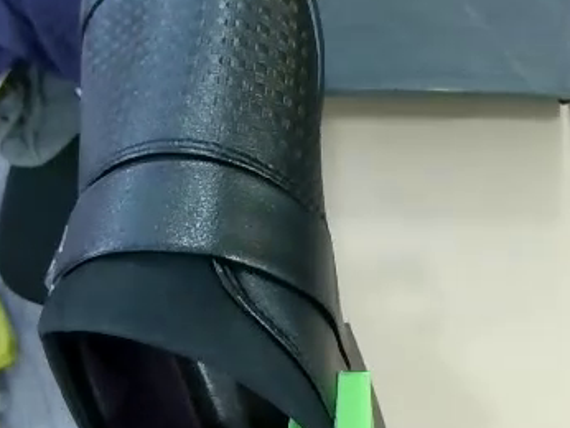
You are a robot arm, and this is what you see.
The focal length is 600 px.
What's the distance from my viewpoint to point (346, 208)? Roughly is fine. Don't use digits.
three hundred eighty-five millimetres
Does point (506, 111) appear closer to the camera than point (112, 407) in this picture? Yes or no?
no
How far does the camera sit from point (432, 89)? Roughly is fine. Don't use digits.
three hundred twenty-one millimetres
